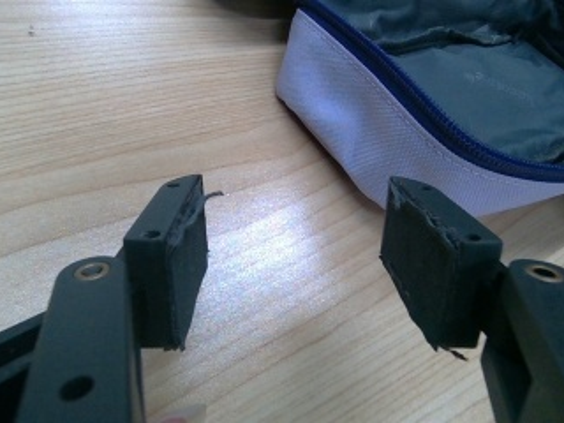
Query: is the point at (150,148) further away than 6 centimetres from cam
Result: yes
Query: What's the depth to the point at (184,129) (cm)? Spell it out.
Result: fifteen centimetres
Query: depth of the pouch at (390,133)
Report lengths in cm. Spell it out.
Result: thirteen centimetres
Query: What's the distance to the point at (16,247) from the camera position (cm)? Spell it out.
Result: eleven centimetres
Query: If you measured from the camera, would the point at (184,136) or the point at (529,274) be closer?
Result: the point at (529,274)
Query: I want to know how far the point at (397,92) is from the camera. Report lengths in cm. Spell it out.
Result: thirteen centimetres
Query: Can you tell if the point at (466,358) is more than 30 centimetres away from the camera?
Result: no
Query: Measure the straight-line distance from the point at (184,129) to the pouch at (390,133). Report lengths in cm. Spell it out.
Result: eight centimetres
